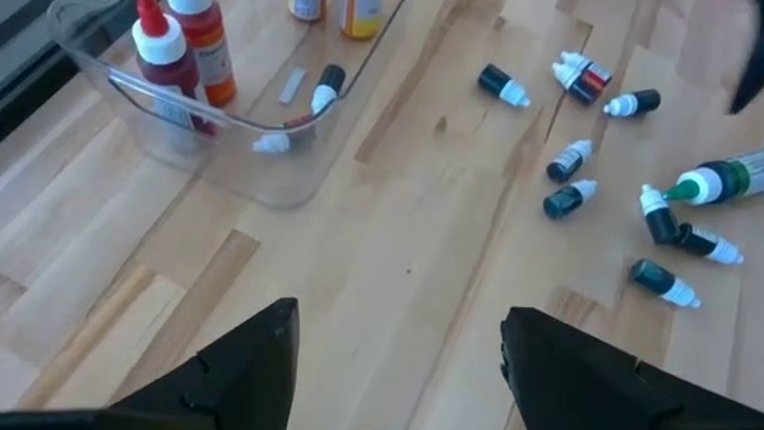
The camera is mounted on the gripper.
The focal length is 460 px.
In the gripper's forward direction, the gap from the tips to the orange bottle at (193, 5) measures 21.7 cm.
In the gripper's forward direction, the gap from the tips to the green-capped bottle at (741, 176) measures 25.5 cm.
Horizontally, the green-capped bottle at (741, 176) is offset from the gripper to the right.
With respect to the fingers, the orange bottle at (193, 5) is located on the left.
